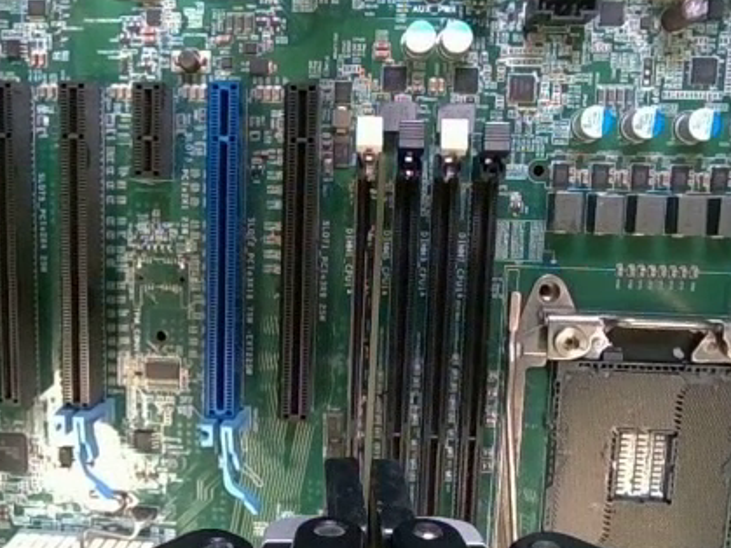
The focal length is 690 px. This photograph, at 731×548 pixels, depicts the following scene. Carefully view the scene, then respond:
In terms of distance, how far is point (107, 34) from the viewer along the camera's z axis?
18.3 centimetres

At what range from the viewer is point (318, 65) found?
184mm

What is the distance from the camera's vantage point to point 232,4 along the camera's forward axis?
18.3 cm

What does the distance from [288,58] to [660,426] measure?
142mm

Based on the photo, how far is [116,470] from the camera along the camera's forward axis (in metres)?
0.20

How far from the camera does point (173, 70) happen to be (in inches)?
7.25

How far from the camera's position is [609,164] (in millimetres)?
186

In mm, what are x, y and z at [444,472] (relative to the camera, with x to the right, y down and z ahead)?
(22, 55, 194)

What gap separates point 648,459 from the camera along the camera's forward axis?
0.19 metres

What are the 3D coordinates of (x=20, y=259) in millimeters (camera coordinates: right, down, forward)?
(-96, -4, 183)

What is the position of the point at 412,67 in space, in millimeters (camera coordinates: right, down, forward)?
(12, -55, 184)

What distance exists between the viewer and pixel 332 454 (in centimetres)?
19.5

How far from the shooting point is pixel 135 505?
7.76 inches

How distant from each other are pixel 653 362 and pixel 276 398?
0.339 ft

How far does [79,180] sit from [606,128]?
0.451 ft

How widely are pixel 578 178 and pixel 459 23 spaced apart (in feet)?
0.17

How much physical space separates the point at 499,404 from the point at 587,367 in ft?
0.08

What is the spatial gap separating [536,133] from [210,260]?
9.3 cm
